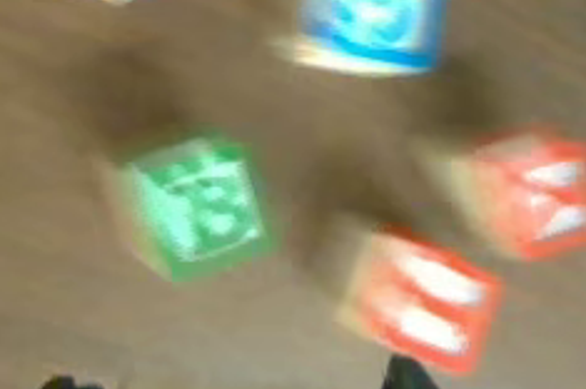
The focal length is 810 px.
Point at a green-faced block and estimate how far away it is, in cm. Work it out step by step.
Position in the image: (188, 185)
Endpoints: (173, 146), (214, 269)
Size in pixels = sqrt((214 - 173)^2 + (269 - 146)^2) = 130 px
Actual size: about 3.3 cm
Distance from the camera = focal length * actual size / size in pixels = 810 * 3.3 / 130 = 20.6 cm
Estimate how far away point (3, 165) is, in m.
0.225
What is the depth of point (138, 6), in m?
0.235
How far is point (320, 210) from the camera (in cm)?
25.1
